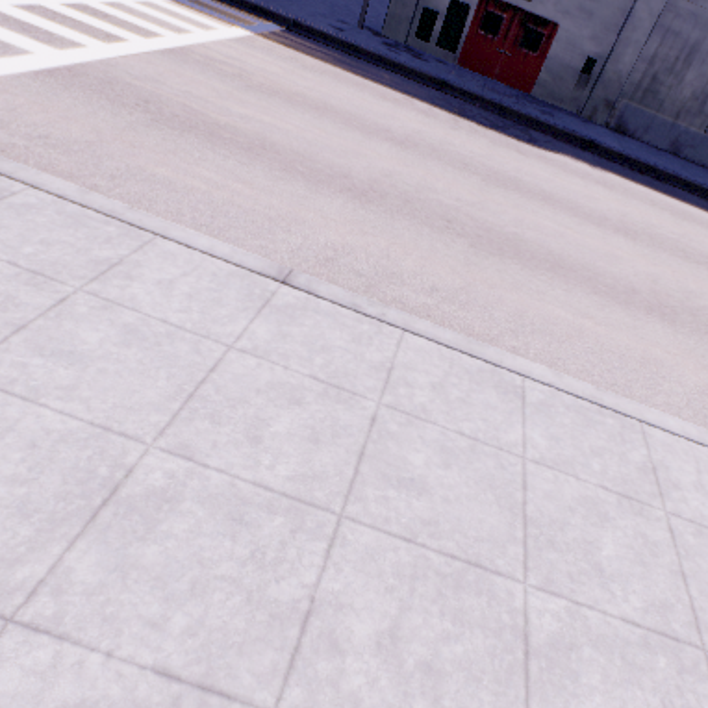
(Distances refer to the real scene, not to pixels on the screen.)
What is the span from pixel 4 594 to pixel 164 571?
69 centimetres

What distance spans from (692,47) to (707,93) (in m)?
1.69

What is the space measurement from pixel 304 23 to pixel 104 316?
17.5 m

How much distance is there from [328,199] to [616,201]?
29.0 ft

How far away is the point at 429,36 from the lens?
73.8ft

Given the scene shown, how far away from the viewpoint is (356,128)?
40.2 feet

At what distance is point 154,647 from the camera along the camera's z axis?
273 cm

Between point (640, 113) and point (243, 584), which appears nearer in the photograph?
point (243, 584)

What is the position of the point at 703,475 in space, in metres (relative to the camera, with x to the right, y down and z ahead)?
(3.23, 1.13, 5.19)

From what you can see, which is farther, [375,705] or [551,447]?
[551,447]

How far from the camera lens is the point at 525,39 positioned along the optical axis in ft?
72.4

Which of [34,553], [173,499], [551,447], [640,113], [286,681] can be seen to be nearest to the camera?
[286,681]

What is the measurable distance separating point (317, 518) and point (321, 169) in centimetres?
718

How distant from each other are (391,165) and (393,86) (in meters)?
7.36

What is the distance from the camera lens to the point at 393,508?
3.84 metres

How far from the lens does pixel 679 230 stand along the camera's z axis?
45.5 feet

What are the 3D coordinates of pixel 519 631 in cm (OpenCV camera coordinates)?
(98, 163, 331)

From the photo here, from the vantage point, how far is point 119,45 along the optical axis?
38.7ft

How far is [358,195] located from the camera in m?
9.20

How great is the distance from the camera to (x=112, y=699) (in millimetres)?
2507

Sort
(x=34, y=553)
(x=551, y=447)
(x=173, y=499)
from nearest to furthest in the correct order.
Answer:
(x=34, y=553)
(x=173, y=499)
(x=551, y=447)

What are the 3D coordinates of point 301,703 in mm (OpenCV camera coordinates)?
(-242, 1642, 2681)

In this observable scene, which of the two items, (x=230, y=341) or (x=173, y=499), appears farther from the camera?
(x=230, y=341)
